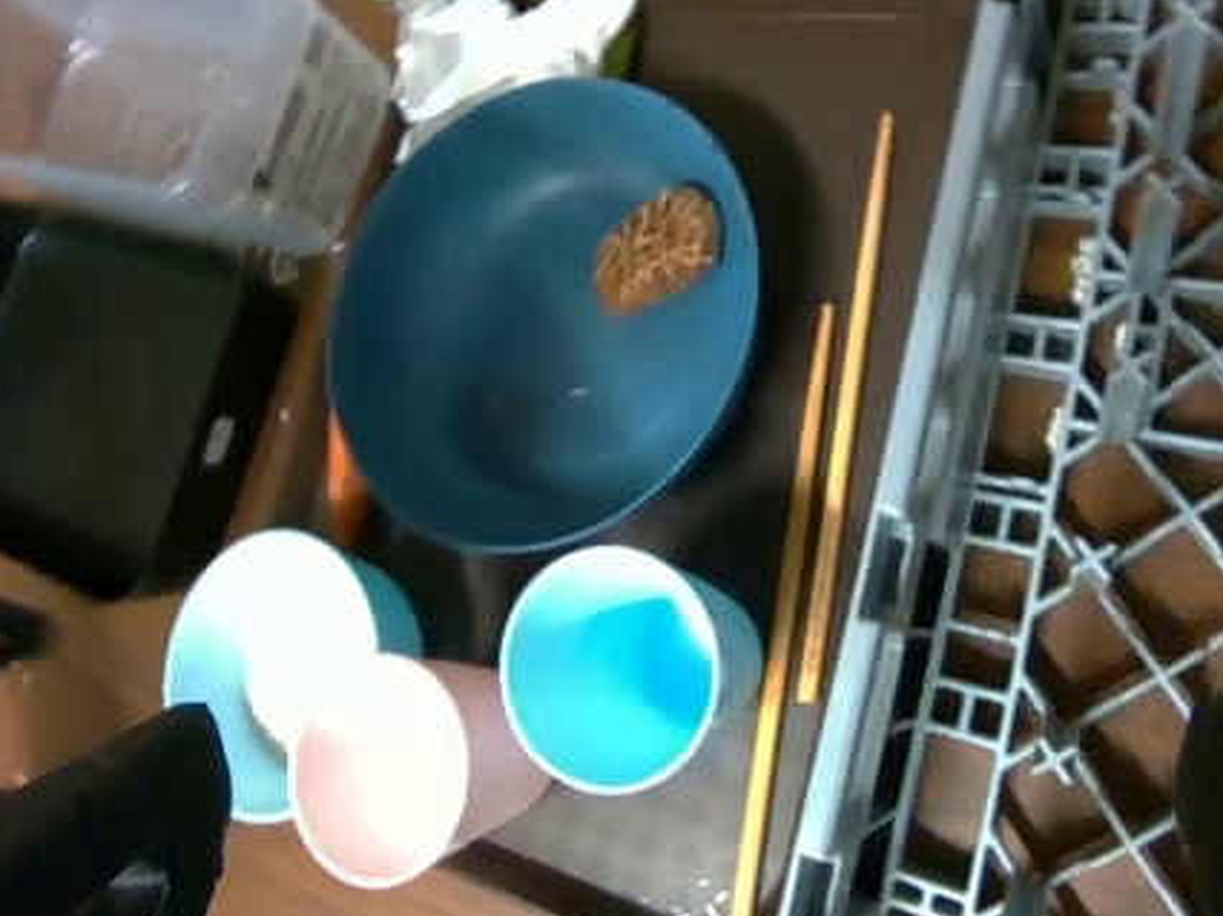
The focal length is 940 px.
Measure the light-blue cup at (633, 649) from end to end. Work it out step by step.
True span ≈ 8.0 cm
Endpoints: (530, 754), (702, 581)
Span in the image = sqrt((702 - 530)^2 + (754 - 581)^2) = 244 px
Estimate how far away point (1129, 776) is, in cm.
30.9
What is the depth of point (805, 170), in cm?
39.8
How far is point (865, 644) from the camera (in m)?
0.255
